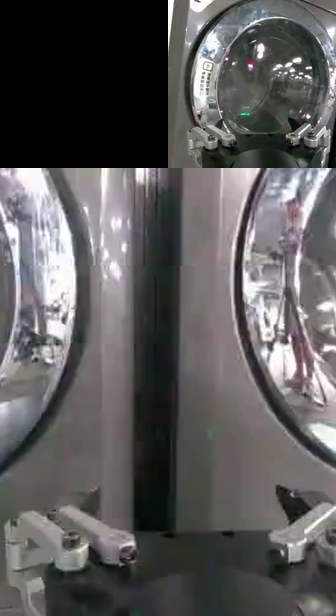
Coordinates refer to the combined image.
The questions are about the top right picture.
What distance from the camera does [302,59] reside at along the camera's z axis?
0.548 metres

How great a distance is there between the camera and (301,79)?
54.8 centimetres

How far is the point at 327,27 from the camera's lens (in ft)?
1.995

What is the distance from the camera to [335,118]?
0.692 meters

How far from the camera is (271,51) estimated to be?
504 mm

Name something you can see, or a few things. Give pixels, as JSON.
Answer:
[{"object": "door", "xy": [273, 73]}]

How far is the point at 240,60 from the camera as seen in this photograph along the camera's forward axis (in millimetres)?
449

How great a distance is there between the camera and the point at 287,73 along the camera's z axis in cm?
53.9
